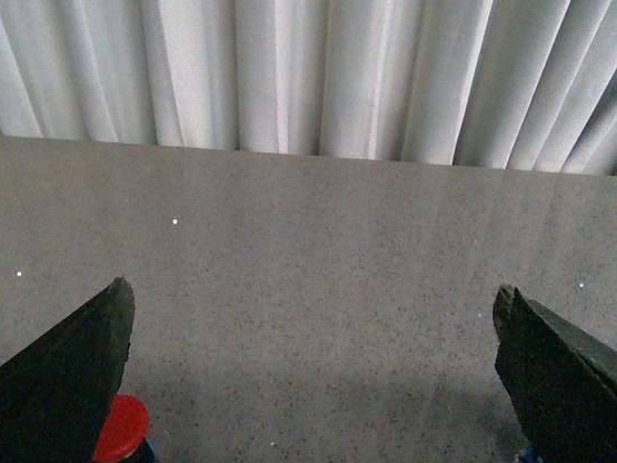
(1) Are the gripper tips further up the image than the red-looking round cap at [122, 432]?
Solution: Yes.
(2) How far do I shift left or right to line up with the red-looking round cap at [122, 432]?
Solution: The lateral move that lines the hand up with the red-looking round cap at [122, 432] is 9.1 cm to the left.
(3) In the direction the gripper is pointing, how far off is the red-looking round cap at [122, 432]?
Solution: Measured along the approach axis, the fingertips are short of the red-looking round cap at [122, 432] by 7.2 cm.
